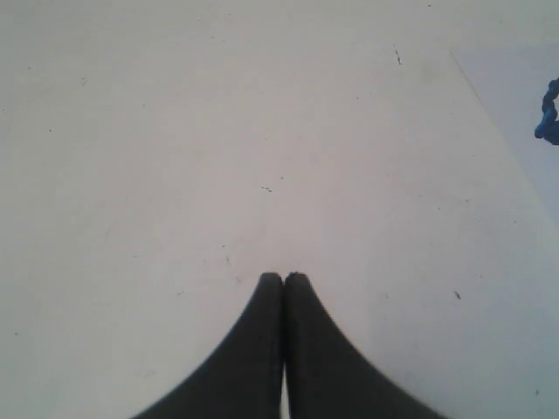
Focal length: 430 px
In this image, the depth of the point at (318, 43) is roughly forty-eight centimetres.
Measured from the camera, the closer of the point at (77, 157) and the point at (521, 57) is the point at (77, 157).
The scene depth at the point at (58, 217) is thirty-two centimetres.
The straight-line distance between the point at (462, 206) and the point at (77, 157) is thirty-one centimetres.
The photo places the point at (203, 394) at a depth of six centimetres.
